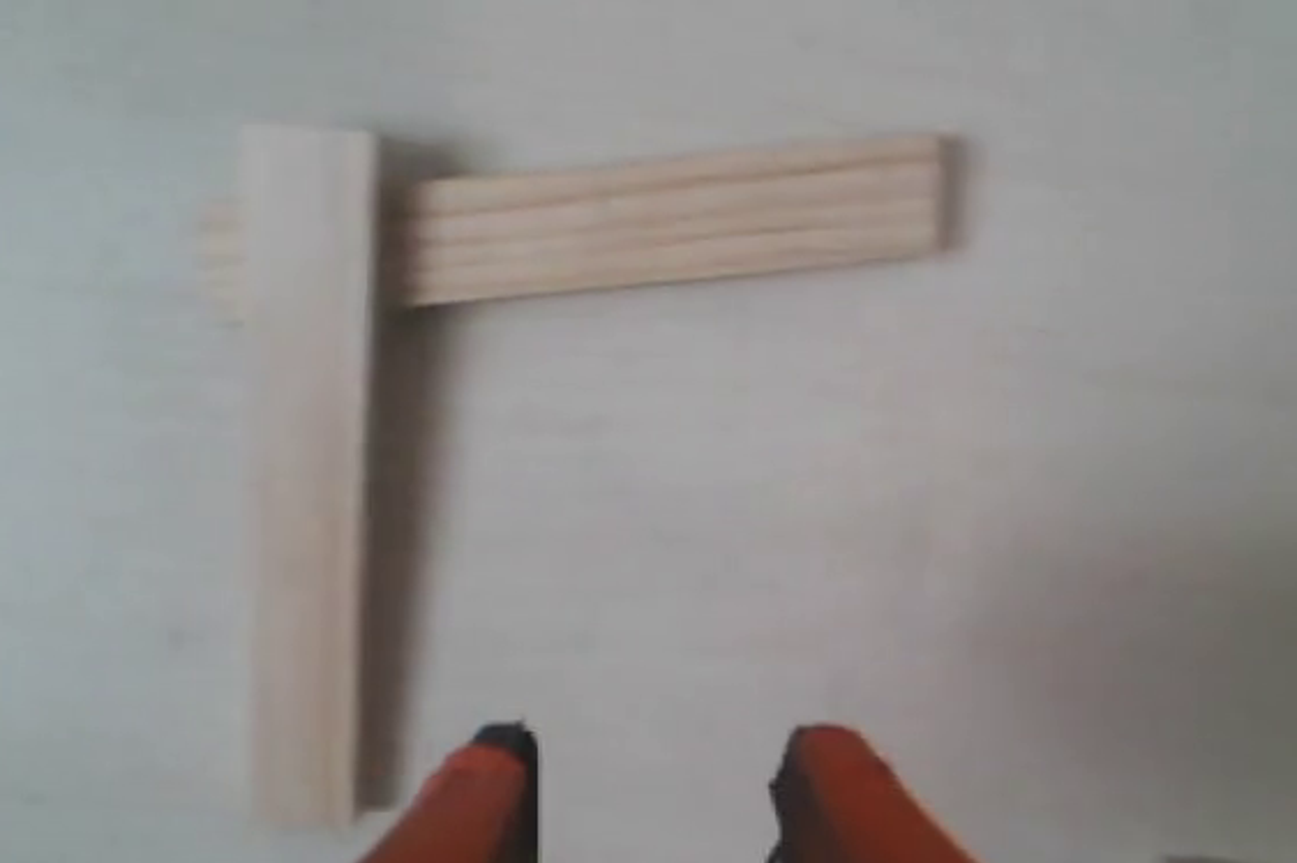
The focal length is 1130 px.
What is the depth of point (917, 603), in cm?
19.3
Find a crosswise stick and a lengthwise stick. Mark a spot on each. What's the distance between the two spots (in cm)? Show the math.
Crosswise stick: pixel (665, 213), depth ≈ 17.0 cm
Lengthwise stick: pixel (310, 462), depth ≈ 16.9 cm
Difference in the image plane ≈ 6.5 cm
Depth difference = 17.0 - 16.9 = 0.1 cm
Total distance = √(difference in the image plane² + depth difference²) = √(6.5² + 0.1²) = 6.5 cm
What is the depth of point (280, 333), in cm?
16.4
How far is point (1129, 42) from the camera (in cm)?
17.6
